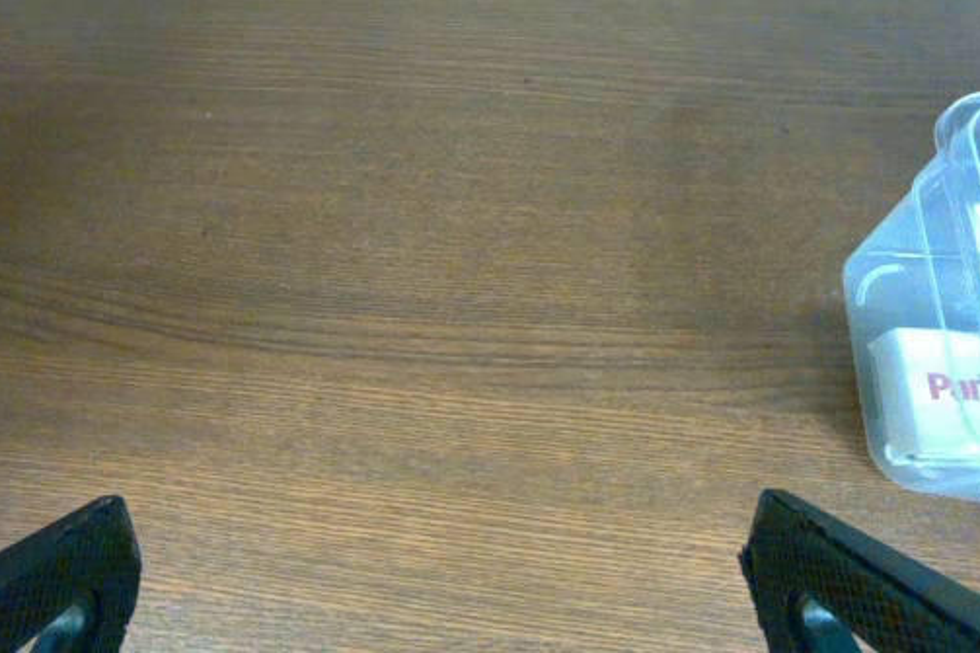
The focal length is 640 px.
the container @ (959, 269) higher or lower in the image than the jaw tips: Higher.
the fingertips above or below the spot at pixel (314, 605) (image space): Above.
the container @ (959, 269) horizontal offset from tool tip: Right: 180 mm.
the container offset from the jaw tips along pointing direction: 133 mm.
